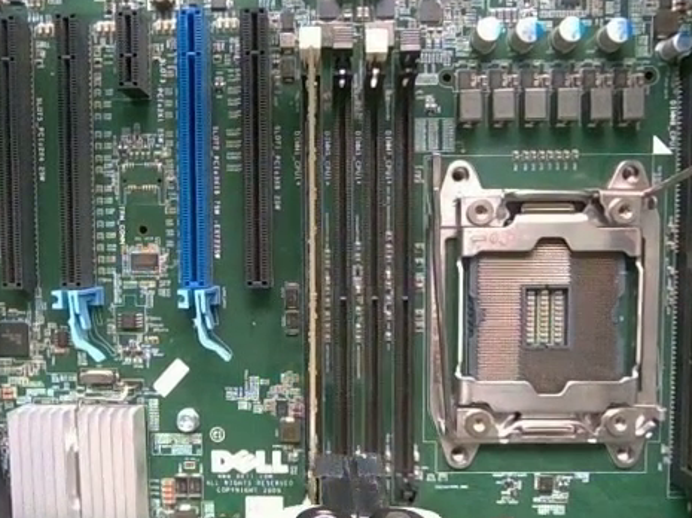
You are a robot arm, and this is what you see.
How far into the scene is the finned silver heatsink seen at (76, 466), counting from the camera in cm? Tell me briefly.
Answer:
19.1cm or so.
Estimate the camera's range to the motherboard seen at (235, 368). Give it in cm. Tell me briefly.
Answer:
19.9cm from the camera.
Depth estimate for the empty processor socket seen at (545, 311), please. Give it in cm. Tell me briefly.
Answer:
20.1cm, roughly.
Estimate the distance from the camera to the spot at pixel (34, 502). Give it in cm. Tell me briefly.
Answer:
About 18.8cm from the camera.
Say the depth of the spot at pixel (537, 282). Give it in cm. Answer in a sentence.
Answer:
The spot at pixel (537, 282) sits about 20.0cm away.
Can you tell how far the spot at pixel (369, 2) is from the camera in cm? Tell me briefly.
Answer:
Looks like 20.0cm.
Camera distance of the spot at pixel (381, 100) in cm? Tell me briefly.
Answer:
Roughly 19.8cm.
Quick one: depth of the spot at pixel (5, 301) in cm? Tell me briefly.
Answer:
Depth: 19.7cm.
